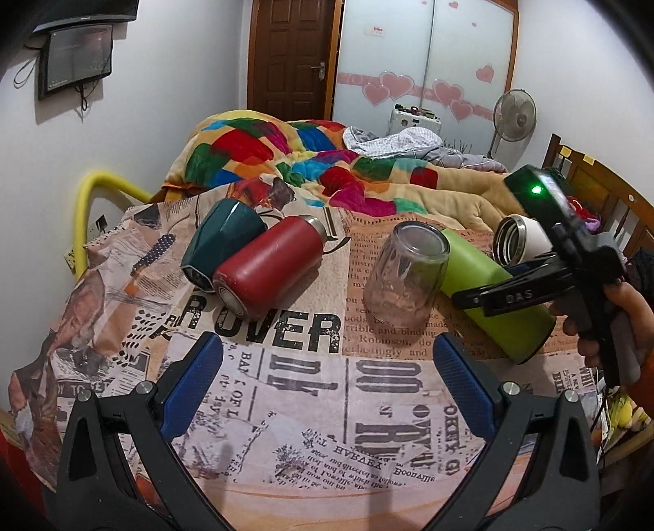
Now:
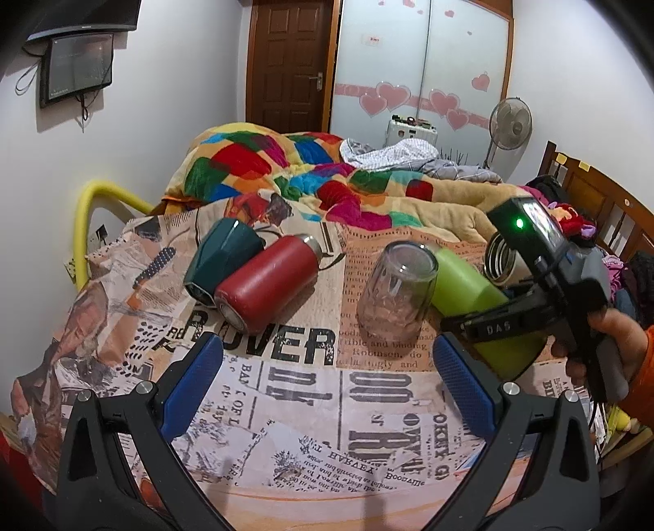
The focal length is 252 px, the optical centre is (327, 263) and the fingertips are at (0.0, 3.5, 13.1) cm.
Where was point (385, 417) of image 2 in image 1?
[394, 408]
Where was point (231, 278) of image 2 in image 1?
[230, 260]
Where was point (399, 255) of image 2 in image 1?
[408, 236]
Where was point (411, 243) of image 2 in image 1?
[419, 224]
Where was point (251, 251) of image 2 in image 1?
[252, 233]
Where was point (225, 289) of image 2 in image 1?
[224, 272]
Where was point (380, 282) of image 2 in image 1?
[388, 266]
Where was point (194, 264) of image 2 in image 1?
[192, 247]
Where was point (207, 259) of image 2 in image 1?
[206, 241]
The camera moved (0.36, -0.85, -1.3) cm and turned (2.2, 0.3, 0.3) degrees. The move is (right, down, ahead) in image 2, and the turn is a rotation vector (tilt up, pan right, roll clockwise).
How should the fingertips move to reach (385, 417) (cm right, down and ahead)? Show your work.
Match in image 1: (394, 408)
Lens distortion: significant, but it mostly cancels in the depth
Corrected for the turn = (394, 408) rotated by (-2.2, -0.3, -0.3) degrees = (395, 421)
Shift in x = 395 - 385 = 10 px
Pixels from centre = 395 - 327 = 68 px
Depth = (focal length · move right - pixels from centre · move ahead) / shift = (252 · 0.36 - 68 · (-1.3)) / 10 = (90.72 - (-88.4)) / 10 = 179.12 / 10 = 17.9 cm
Right of the camera ≈ 4.9 cm
Down from the camera ≈ 13.0 cm
From the fingertips = (right, down, depth) - fingertips = (4.9, 13.0, 17.9) - (0.0, 3.5, 13.1) = (4.9, 9.5, 4.8) cm
Between the fingers? no
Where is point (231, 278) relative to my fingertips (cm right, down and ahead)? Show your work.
Match in image 1: (230, 260)
Lens distortion: small
Corrected for the turn = (230, 260) rotated by (-2.2, -0.3, -0.3) degrees = (228, 270)
Shift in y = 270 - 278 = -8 px, too small to triangulate
Depth ≈ 22.0 cm
Right of the camera ≈ -8.9 cm
Down from the camera ≈ 1.4 cm
From the fingertips = (right, down, depth) - fingertips = (-8.9, 1.4, 22.0) - (0.0, 3.5, 13.1) = (-8.9, -2.1, 8.9) cm
Between the fingers? no
